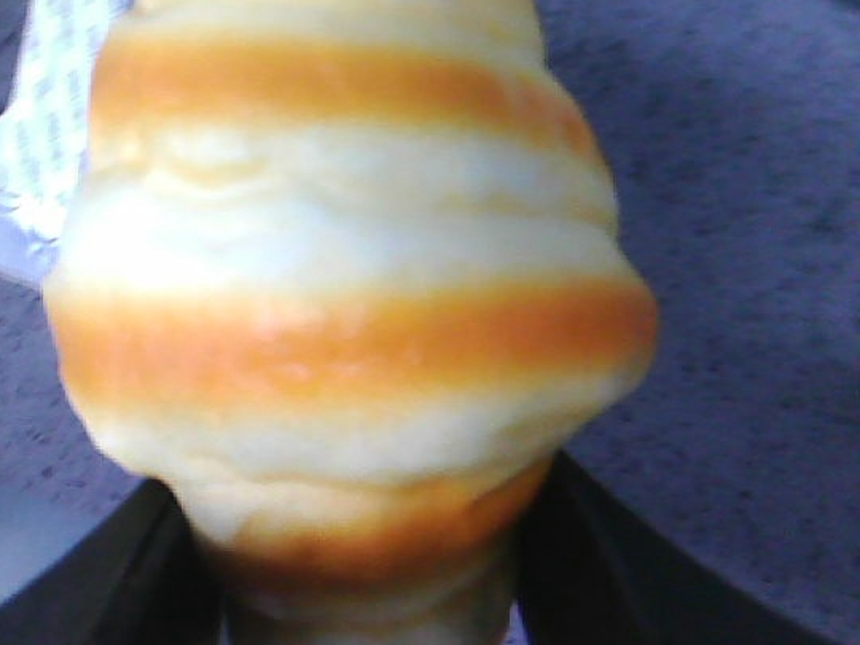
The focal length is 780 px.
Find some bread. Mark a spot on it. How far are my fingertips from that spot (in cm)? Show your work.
Where the fingertips would meet: pixel (365, 497), depth ~ 11.7 cm
Bread: pixel (344, 293), depth ~ 7.3 cm
Ahead = object depth - fingertip depth = 7.3 - 11.7 = -4.4 cm
Right of the fingertips ~ -0.3 cm
Down from the fingertips ~ -3.1 cm
Distance = sqrt(ahead**2 + right**2 + down**2) = sqrt((-4.4)**2 + (-0.3)**2 + (-3.1)**2) = 5.4 cm
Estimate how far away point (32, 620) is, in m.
0.071
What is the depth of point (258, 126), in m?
0.077
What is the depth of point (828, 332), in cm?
21.2
